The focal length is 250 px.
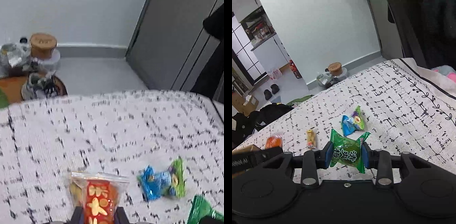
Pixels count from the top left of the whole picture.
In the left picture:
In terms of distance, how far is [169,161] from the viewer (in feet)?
1.097

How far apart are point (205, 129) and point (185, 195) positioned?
0.157 meters

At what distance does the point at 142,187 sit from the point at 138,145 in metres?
0.068

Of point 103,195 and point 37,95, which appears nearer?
point 103,195

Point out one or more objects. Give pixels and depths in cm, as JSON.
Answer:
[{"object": "cork-lidded jar", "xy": [43, 42], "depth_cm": 115.1}, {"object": "patterned white cloth", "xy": [36, 145], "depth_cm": 31.1}, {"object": "red snack packet", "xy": [99, 215], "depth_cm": 13.6}]

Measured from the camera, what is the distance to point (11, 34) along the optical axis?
1194mm

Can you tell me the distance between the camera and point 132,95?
1.473ft

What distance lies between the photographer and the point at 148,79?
1.414 meters

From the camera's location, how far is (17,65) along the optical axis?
1.100 m

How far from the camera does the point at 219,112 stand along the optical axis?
49.5 cm

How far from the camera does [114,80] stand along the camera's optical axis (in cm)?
138.2

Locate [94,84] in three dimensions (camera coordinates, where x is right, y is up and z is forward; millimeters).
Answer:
(-89, 144, 1301)

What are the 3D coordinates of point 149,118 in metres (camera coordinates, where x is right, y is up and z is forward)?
(0.062, -0.009, 0.402)

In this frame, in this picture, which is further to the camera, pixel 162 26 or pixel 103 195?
pixel 162 26

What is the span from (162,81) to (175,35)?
0.869ft

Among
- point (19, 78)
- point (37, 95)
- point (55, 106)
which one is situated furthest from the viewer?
point (19, 78)

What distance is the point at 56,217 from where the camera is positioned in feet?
0.823

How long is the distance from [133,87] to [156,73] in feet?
0.508
